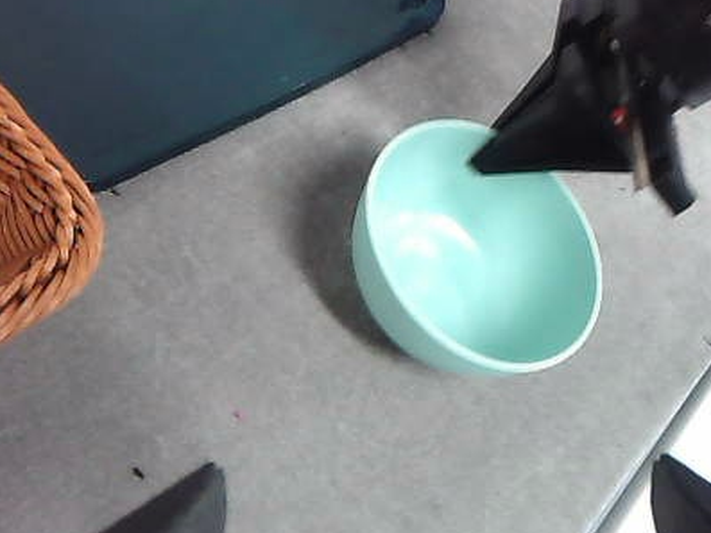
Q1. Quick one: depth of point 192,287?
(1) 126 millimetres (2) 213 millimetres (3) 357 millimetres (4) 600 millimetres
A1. (3) 357 millimetres

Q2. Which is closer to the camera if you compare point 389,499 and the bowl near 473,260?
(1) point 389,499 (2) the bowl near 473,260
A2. (1) point 389,499

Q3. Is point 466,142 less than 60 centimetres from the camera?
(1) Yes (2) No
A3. (1) Yes

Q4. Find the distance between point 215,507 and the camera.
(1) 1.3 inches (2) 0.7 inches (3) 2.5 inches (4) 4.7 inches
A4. (4) 4.7 inches

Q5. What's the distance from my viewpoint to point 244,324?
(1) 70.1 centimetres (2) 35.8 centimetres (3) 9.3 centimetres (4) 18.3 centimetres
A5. (2) 35.8 centimetres

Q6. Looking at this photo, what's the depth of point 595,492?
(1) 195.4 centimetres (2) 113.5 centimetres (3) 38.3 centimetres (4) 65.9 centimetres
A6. (3) 38.3 centimetres

